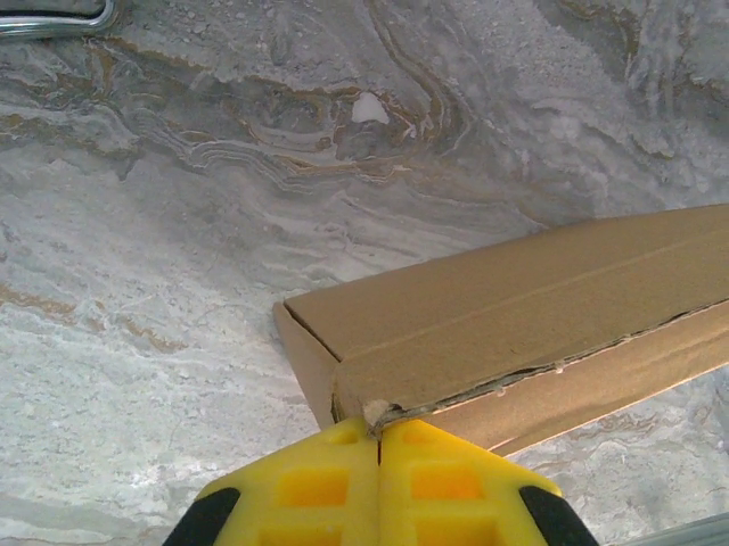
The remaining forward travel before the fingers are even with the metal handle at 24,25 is 0.16 metres.
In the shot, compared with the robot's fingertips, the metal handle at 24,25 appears higher.
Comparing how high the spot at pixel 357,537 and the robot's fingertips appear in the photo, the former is lower.
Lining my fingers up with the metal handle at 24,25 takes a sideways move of 0.16 metres left.
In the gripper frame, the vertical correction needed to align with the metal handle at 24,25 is 0.09 metres up.
